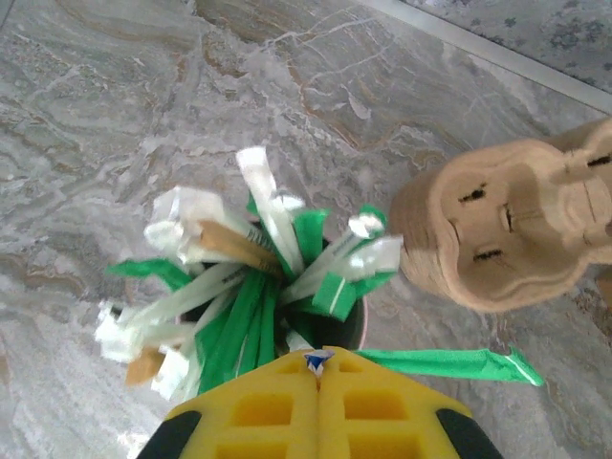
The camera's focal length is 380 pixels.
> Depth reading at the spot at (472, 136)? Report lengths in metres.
About 0.384 m.
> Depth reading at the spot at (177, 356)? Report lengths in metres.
About 0.137 m.
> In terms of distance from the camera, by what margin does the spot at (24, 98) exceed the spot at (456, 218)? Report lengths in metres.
About 0.060 m.
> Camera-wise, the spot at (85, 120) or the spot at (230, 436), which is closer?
The spot at (230, 436).
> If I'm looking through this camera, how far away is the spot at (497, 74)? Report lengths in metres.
About 0.390 m.
